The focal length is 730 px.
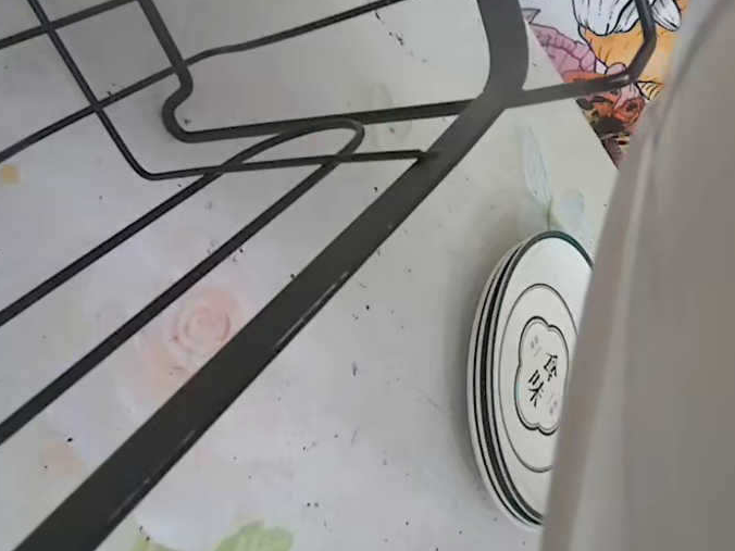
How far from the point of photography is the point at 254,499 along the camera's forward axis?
0.343 meters

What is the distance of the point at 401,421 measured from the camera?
41.3 centimetres

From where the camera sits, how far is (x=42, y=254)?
28.6 centimetres

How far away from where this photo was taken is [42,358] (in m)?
0.285

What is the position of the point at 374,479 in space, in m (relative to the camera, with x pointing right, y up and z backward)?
(0.008, -0.097, -0.395)

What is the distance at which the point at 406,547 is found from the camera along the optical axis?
40.9cm

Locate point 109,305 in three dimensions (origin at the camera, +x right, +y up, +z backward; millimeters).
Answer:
(-87, -9, -302)

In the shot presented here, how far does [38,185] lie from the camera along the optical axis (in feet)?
0.937

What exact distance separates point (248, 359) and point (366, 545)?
261mm

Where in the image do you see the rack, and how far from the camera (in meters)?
(227,359), 0.153 meters

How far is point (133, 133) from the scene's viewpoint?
310 mm

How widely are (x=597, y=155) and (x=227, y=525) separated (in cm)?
43.8

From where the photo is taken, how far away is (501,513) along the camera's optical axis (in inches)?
18.83
